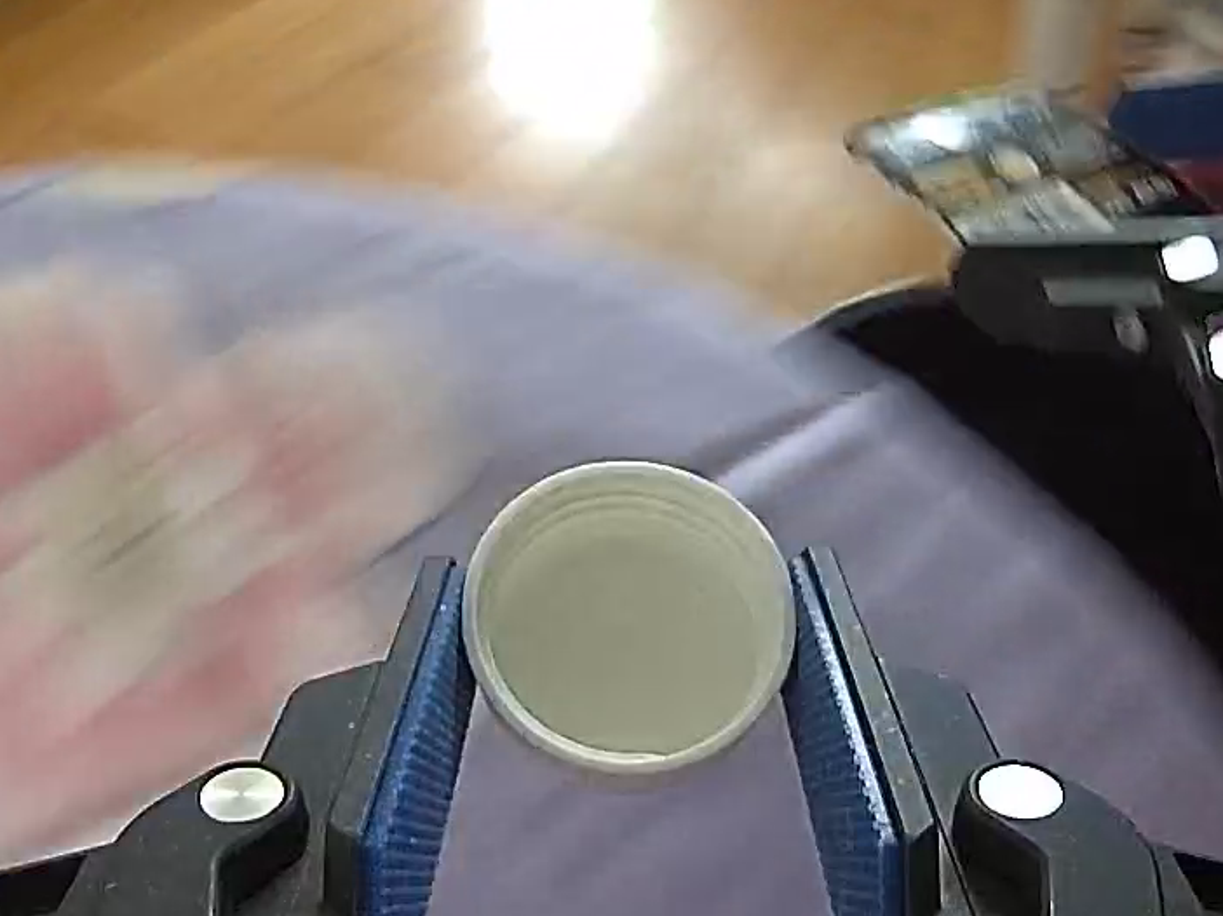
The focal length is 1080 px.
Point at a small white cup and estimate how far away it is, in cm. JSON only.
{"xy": [629, 624], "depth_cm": 11.5}
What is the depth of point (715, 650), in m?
0.113
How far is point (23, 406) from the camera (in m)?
0.223
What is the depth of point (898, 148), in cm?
19.7
